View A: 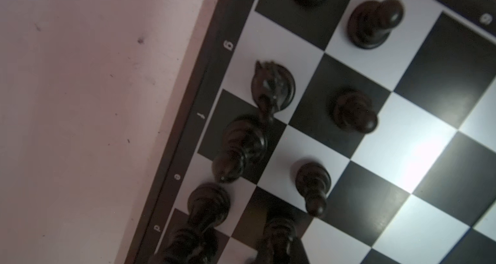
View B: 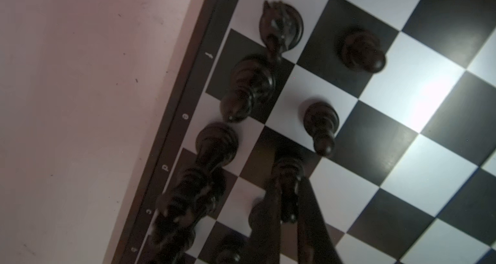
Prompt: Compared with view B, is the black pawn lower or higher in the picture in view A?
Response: Lower

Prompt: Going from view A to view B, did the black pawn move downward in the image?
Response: No

